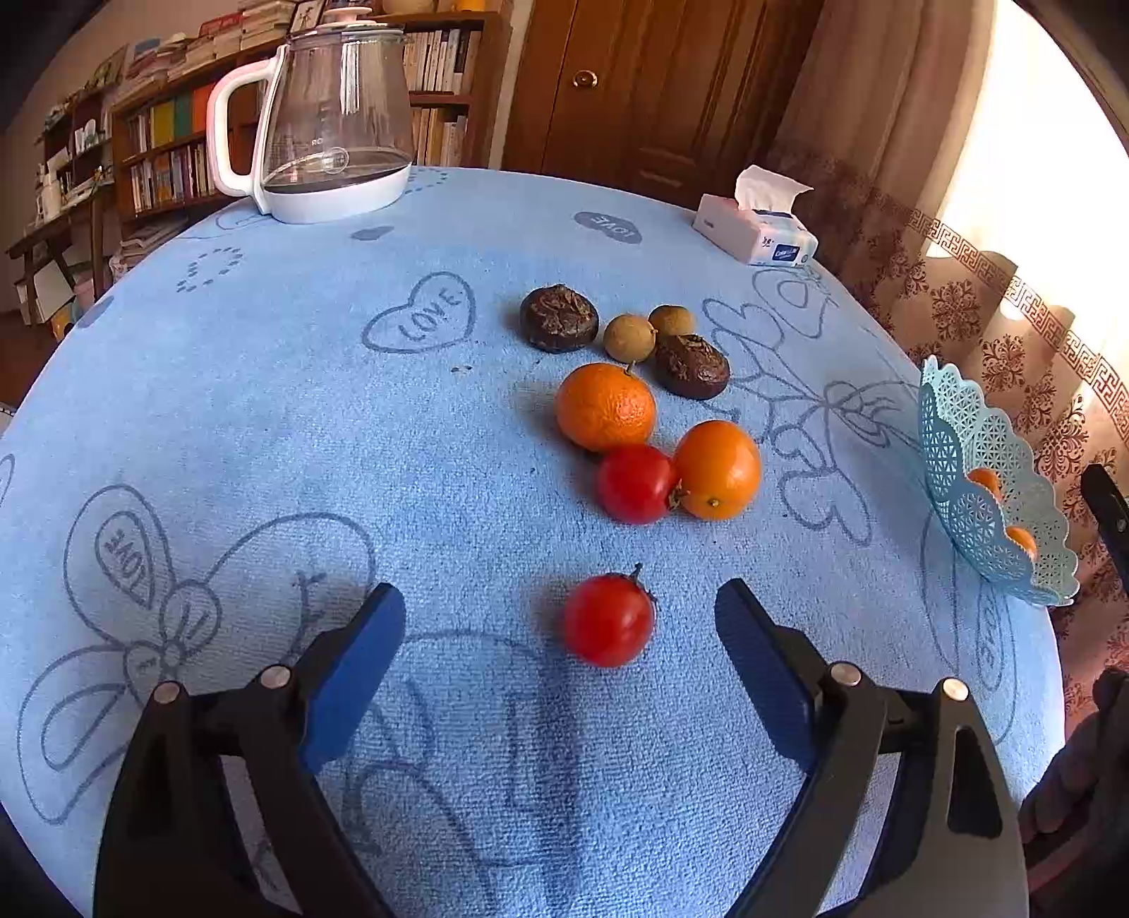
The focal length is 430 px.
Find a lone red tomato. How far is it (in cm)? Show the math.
Position in the image: (609, 620)
Endpoints: (562, 621), (655, 621)
Apparent span = 655 − 562 = 93 px
True span ≈ 2.6 cm
Distance from the camera = focal length × true span / apparent span = 430 × 2.6 / 93 = 12.0 cm
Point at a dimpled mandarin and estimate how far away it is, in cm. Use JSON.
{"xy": [605, 407], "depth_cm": 15.8}
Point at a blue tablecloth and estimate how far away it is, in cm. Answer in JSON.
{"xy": [297, 438], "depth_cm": 15.1}
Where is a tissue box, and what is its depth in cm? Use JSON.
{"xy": [759, 230], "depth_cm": 35.3}
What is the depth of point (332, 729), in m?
0.07
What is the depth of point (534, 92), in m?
0.95
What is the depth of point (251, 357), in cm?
17.2
